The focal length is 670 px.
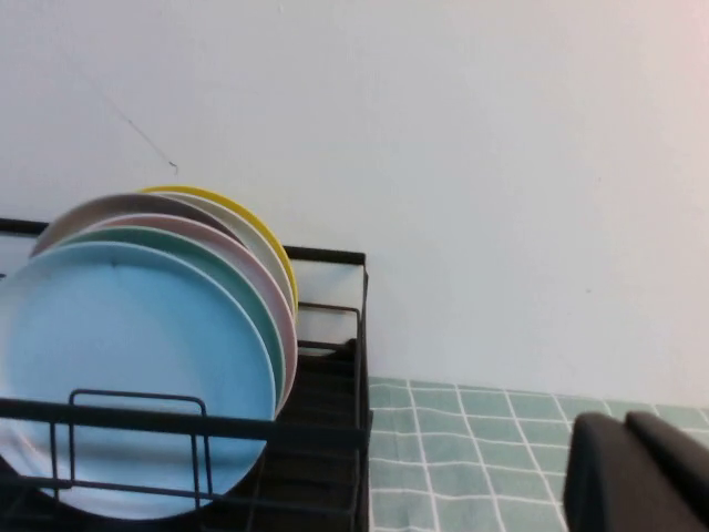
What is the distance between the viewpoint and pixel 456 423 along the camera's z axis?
56.2 centimetres

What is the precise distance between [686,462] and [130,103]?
46.7 cm

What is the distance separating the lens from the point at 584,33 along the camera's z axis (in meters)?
0.464

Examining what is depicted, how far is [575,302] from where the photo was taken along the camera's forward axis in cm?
56.2

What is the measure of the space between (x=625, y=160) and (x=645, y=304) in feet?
0.424

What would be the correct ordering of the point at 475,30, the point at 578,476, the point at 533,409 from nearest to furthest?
the point at 578,476, the point at 475,30, the point at 533,409

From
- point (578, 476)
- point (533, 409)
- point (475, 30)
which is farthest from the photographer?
point (533, 409)

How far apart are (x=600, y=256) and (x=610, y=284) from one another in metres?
0.028

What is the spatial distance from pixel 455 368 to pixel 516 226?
0.139 meters

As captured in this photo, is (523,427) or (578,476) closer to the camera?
(578,476)

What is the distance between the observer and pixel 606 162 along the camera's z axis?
0.510 meters

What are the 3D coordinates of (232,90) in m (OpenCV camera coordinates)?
(-0.081, -0.132, 0.482)

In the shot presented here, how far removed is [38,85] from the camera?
484 mm

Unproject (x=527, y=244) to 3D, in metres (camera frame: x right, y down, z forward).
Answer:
(0.147, -0.023, 0.541)

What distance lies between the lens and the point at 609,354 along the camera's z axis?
580mm

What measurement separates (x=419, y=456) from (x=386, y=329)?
0.359 ft

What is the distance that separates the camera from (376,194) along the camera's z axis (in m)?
0.523

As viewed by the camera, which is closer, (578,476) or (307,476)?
(578,476)

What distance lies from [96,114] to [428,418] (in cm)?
35.4

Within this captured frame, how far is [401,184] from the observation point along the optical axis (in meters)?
0.519

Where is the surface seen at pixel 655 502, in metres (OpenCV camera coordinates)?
(0.038, 0.028, 0.084)

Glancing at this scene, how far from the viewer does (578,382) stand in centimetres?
59.4
